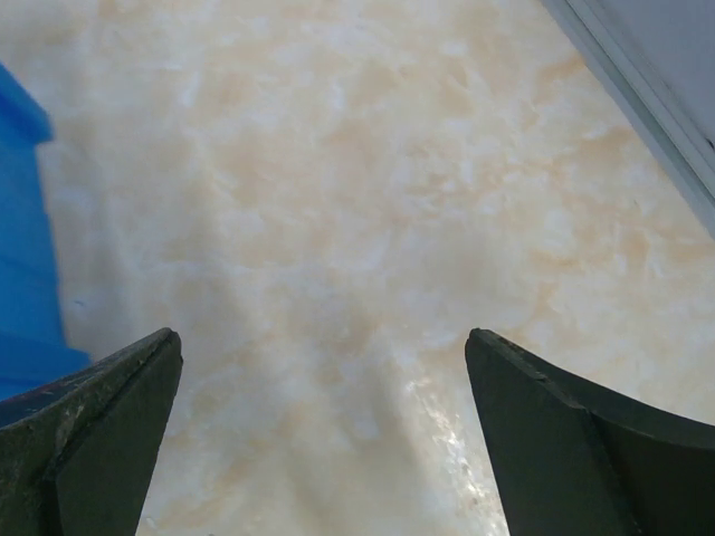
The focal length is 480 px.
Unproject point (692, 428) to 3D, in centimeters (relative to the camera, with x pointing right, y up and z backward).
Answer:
(5.2, -2.5, -7.6)

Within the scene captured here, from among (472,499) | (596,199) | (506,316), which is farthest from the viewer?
(596,199)

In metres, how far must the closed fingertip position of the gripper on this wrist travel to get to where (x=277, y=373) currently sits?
0.091

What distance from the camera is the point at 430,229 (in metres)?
0.254

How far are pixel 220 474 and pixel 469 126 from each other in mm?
220

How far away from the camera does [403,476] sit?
0.722ft

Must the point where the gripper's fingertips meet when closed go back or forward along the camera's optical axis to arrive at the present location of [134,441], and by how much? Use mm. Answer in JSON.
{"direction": "back", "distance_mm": 38}

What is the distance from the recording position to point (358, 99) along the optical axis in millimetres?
274

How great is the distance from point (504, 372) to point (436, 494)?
0.125 metres

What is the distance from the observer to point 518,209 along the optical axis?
25.9 centimetres

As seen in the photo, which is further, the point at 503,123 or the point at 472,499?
the point at 503,123

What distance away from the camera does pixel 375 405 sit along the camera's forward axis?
0.228m

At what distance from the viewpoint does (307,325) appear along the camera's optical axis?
237 millimetres

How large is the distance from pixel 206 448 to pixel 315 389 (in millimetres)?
57

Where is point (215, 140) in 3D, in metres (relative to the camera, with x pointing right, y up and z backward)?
(-0.078, 0.070, -0.263)

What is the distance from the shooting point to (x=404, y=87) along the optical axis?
0.910ft

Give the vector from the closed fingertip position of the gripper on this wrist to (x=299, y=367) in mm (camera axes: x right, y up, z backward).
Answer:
(-18, -27, -83)

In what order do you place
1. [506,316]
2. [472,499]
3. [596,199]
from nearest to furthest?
1. [472,499]
2. [506,316]
3. [596,199]

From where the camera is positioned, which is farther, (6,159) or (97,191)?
(97,191)

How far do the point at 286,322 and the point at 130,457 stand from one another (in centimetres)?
13.1

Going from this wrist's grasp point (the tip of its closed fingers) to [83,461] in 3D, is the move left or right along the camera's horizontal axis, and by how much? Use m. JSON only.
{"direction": "left", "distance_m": 0.042}

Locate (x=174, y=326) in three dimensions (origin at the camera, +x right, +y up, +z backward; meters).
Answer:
(-0.090, -0.029, -0.234)

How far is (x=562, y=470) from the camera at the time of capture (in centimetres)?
9.0

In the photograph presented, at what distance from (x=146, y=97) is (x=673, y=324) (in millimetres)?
305

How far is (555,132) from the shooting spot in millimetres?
273

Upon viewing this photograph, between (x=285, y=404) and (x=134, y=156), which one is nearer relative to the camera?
(x=285, y=404)

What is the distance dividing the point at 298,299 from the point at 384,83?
0.135 m
